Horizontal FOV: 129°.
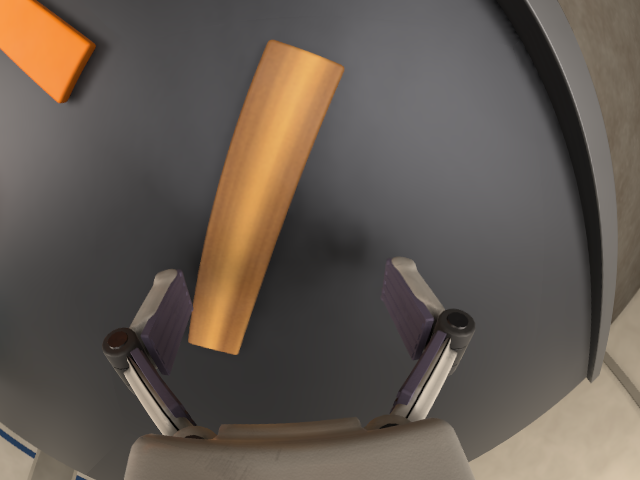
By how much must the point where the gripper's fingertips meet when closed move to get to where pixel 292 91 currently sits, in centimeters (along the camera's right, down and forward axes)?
(0.5, -8.3, -2.6)

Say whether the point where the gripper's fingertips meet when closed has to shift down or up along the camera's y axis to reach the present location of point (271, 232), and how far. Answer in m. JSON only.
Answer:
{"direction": "up", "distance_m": 0.025}

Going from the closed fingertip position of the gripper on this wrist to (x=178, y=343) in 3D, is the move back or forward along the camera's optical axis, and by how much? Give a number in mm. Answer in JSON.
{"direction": "back", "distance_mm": 26}

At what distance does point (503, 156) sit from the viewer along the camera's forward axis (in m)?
0.139

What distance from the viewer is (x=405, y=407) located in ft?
0.231

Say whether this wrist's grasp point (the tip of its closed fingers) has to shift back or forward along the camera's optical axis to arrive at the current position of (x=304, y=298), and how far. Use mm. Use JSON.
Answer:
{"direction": "forward", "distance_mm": 34}

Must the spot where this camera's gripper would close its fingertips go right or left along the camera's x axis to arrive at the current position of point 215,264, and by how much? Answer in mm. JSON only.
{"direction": "left", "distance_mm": 38}

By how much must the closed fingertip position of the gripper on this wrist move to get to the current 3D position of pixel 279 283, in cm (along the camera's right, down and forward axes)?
(-0.7, 0.3, 2.7)

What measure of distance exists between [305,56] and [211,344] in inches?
6.74

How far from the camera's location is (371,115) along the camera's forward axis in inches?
4.86

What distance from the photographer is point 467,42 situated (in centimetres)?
10.8

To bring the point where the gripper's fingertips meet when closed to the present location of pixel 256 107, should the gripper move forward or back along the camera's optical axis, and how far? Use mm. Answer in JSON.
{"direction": "back", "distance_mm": 25}

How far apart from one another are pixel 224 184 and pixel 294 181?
32 millimetres

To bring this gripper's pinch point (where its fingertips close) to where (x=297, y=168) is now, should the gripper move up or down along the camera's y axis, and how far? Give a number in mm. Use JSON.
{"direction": "up", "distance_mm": 53}

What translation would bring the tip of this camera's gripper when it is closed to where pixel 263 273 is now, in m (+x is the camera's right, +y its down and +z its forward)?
(-0.013, -0.004, 0.013)

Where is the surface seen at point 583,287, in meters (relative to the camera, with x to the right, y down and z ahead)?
(0.294, 0.053, 0.219)

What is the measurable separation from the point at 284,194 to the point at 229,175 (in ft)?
0.087

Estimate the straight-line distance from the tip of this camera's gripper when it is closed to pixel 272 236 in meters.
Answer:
0.024

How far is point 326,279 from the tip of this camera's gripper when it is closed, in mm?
36

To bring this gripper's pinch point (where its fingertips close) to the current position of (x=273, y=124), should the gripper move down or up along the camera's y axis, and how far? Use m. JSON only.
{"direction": "up", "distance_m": 0.070}
